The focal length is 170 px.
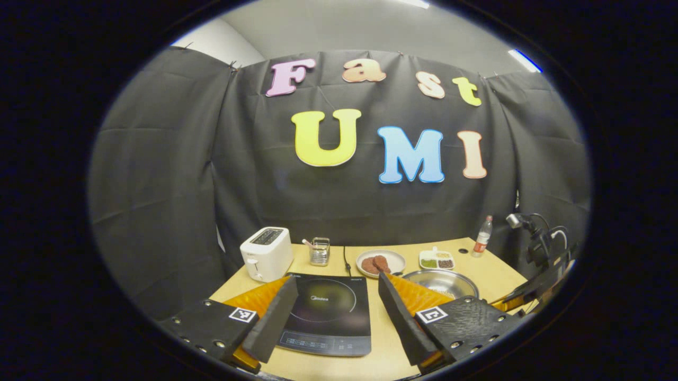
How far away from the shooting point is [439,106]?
70.9 centimetres

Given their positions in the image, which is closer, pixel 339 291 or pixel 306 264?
pixel 339 291

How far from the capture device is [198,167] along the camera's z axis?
0.665 meters

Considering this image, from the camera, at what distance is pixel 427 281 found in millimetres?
466

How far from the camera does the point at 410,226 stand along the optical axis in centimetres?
84.6

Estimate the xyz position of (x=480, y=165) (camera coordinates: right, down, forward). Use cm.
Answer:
(85.6, -19.8, 75.0)

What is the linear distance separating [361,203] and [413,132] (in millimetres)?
502

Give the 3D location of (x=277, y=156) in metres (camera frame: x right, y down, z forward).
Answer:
(-0.311, -0.215, 0.804)

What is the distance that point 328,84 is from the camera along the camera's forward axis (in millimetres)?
727

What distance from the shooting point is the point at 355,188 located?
32.32 inches

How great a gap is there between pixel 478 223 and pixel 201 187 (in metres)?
1.668

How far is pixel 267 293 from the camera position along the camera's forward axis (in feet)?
0.328

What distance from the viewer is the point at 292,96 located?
746 mm

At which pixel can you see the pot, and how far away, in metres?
(443, 282), 0.440 metres

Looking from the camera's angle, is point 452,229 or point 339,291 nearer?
point 339,291

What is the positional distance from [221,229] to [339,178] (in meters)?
0.806

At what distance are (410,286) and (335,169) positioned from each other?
736mm

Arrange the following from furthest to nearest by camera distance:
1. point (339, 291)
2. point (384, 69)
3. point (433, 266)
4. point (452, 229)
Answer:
1. point (452, 229)
2. point (384, 69)
3. point (433, 266)
4. point (339, 291)
